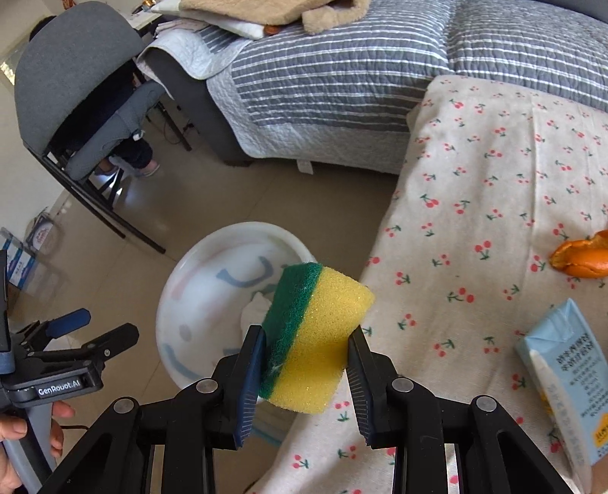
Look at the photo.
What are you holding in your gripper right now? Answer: I'm holding a green and yellow sponge between my jaws.
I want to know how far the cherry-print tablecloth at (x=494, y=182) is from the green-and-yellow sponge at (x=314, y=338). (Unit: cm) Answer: 21.4
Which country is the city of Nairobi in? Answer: Nairobi is in Kenya.
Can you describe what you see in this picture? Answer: A gripper is in a living space with a cherry-print cloth on the right, a sofa with a striped cover behind, a round whitish bin on the floor and a person sitting on a grey chair.
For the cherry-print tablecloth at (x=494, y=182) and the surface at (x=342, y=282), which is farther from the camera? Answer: cherry-print tablecloth at (x=494, y=182)
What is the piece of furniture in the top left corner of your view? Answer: A grey chair
